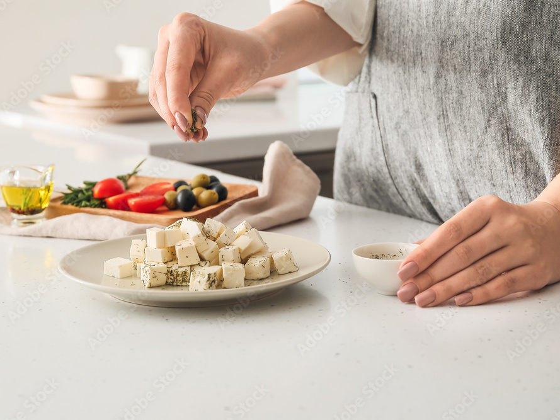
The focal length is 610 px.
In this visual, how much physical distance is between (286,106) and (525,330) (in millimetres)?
2602

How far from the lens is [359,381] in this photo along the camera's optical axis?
0.57 meters

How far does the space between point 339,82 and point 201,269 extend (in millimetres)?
763

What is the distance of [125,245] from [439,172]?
619mm

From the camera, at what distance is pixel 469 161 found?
3.69 ft

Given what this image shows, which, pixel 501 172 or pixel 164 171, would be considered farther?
pixel 164 171

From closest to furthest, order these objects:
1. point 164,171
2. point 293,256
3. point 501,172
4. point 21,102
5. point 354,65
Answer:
point 293,256
point 501,172
point 354,65
point 164,171
point 21,102

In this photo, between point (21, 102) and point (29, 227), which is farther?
point (21, 102)

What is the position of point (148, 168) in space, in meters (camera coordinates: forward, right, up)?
(1.75, -0.38, 0.12)

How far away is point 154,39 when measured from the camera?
11.4 ft

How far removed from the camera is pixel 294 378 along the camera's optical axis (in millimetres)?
577

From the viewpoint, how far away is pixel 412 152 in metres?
1.24

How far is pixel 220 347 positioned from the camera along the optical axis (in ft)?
2.11

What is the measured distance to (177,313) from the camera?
0.74 metres

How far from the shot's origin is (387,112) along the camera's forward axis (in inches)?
50.4

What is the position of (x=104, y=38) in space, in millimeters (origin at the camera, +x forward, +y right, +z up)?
(3350, -958, 938)

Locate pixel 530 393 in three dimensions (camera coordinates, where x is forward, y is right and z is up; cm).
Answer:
(54, 22, -16)

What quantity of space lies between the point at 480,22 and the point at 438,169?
0.93 ft

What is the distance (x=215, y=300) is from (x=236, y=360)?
0.13m

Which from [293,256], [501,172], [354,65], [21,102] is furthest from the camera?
[21,102]

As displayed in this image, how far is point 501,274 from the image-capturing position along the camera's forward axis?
0.76 m

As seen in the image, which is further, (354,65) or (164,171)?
(164,171)

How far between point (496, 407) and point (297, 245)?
427 millimetres
